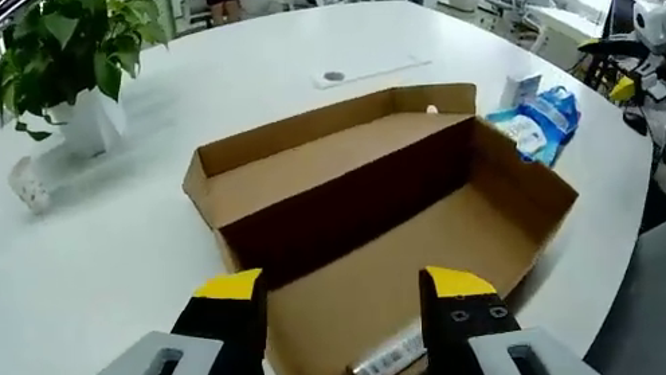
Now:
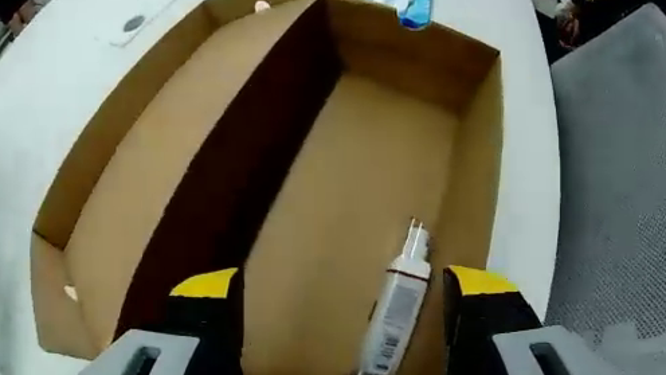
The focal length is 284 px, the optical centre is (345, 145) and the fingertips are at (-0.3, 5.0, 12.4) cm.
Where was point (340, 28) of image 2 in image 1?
[476, 146]
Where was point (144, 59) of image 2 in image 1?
[335, 105]
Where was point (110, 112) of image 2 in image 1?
[293, 125]
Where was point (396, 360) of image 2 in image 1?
[391, 371]
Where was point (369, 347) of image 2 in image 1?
[379, 351]
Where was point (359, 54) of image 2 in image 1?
[482, 169]
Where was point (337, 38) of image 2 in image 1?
[473, 153]
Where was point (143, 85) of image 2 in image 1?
[328, 121]
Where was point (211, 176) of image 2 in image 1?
[335, 200]
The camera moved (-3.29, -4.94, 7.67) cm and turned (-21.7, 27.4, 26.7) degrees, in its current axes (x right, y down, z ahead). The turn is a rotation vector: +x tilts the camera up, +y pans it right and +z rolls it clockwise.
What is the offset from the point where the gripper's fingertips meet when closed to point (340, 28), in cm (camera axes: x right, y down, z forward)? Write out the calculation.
In image 1: (476, 146)
Lens distortion: too large to triangulate
Depth ≈ 23.1 cm
Right of the camera ≈ -0.5 cm
Down from the camera ≈ -10.1 cm
Offset = (right, down, depth) - fingertips = (-0.5, -10.1, 23.1) - (-0.3, 5.0, 12.4) = (-0.2, -15.1, 10.7) cm
Between the fingers? no
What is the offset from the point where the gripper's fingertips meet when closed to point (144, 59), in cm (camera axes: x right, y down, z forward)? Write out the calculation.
In image 1: (335, 105)
Lens distortion: too large to triangulate
Depth ≈ 21.5 cm
Right of the camera ≈ -19.5 cm
Down from the camera ≈ -8.3 cm
Offset = (right, down, depth) - fingertips = (-19.5, -8.3, 21.5) - (-0.3, 5.0, 12.4) = (-19.2, -13.3, 9.1) cm
Between the fingers? no
